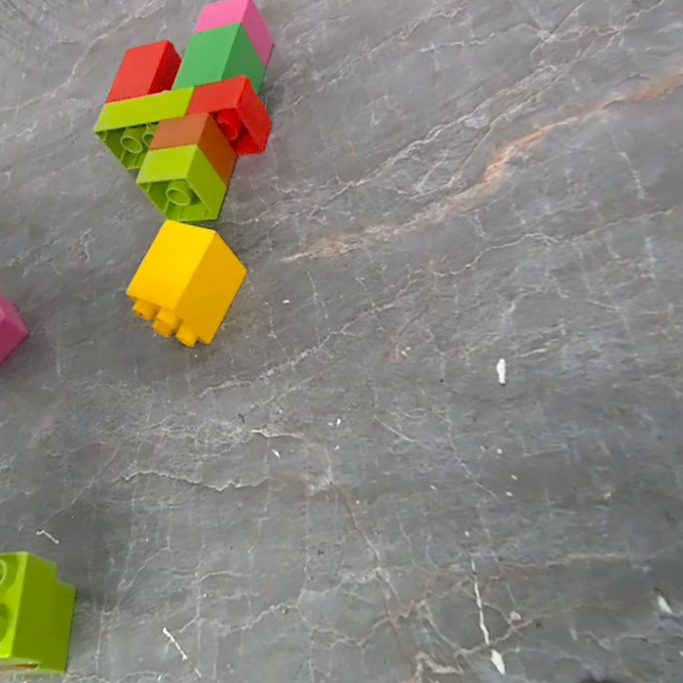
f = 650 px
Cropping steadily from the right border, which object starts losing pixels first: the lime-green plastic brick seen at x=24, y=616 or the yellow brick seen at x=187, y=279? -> The yellow brick
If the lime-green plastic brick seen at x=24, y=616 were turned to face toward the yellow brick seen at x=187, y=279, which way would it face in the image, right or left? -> Right
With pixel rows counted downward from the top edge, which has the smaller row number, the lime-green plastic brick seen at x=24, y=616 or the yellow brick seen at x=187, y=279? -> The yellow brick
